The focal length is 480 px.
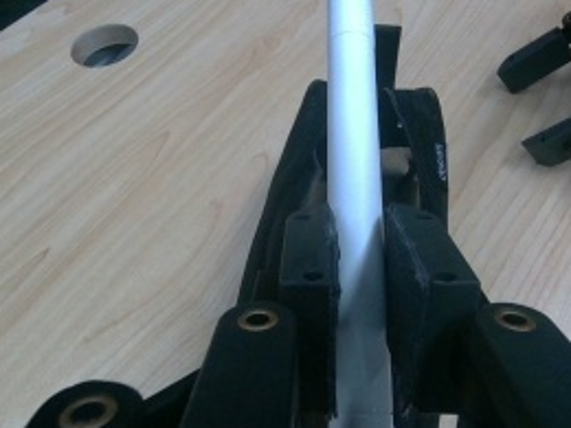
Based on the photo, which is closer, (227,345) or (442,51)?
(227,345)

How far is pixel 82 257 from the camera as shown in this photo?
25.7 cm

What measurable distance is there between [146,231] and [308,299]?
0.658 ft

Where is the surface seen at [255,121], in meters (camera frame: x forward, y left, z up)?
(0.301, 0.018, 0.057)

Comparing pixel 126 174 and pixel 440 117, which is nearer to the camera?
pixel 440 117

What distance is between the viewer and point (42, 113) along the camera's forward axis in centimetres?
32.4

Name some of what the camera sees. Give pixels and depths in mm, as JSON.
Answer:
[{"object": "white tube", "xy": [352, 108], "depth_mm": 119}]

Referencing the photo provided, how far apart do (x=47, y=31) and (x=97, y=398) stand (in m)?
0.384

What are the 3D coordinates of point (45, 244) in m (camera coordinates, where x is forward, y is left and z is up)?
(0.264, 0.130, -0.017)

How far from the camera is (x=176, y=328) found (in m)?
0.230

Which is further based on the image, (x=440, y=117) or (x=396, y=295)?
(x=440, y=117)

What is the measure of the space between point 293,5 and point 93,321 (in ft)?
0.877

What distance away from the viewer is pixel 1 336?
0.775ft

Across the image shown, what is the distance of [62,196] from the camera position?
11.10 inches

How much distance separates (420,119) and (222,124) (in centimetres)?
14.2

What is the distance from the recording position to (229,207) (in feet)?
0.873

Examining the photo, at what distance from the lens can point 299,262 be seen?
0.084m

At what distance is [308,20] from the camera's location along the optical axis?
35.3cm
